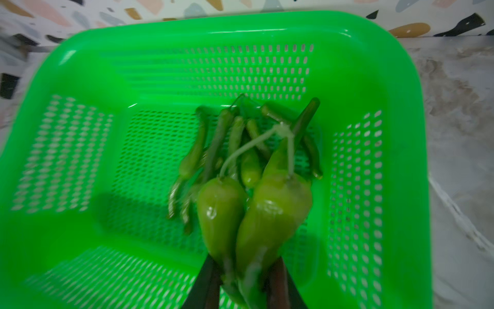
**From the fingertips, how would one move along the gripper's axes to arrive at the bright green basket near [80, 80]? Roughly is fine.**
21 cm left, 7 cm up, 17 cm forward.

